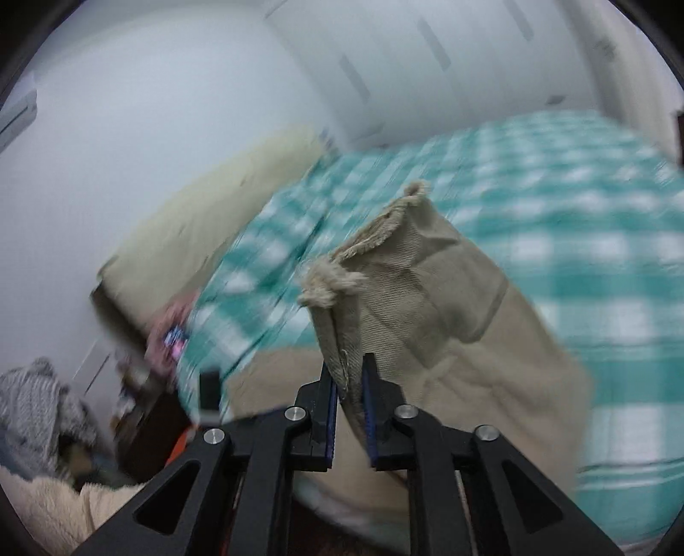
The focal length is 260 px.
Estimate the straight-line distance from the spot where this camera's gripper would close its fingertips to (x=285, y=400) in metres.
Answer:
0.357

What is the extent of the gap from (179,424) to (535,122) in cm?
211.0

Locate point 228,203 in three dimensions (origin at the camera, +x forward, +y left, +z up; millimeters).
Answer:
(1133, 572, 434)

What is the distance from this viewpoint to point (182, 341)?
2.598ft

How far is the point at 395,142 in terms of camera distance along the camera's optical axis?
2106 mm

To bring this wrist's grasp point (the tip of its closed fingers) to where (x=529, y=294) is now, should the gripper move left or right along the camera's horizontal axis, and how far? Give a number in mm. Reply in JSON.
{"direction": "right", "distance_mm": 300}

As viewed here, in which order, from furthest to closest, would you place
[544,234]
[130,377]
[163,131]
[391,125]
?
1. [391,125]
2. [163,131]
3. [130,377]
4. [544,234]

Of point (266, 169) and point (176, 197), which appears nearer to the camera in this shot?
point (176, 197)

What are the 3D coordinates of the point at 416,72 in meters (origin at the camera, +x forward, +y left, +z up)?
(1.519, -0.578, 1.801)

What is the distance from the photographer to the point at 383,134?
2094mm

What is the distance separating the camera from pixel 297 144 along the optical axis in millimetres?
1511

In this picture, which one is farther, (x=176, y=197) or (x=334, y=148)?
(x=334, y=148)

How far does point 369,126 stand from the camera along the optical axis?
2.090 metres

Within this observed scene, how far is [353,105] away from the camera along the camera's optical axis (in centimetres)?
198.1

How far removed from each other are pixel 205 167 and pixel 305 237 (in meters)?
0.849

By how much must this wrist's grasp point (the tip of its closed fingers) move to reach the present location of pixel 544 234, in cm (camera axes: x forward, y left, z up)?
(28.3, -40.3, 15.6)

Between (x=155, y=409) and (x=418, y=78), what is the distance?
268.0 cm

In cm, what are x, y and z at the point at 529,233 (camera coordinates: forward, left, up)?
(43.7, -38.2, 12.3)

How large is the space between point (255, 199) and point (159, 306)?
2.354 feet

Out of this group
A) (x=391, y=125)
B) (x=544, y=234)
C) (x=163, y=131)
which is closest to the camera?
(x=544, y=234)

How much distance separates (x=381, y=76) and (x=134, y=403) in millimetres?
2788

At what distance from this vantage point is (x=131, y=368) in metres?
0.840

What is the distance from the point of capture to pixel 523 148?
2.392ft

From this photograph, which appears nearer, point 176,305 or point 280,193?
point 176,305

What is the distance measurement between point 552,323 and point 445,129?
2.163 metres

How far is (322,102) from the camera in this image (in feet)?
6.609

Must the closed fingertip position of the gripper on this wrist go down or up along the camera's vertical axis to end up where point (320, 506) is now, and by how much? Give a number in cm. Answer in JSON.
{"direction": "down", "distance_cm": 27.8}
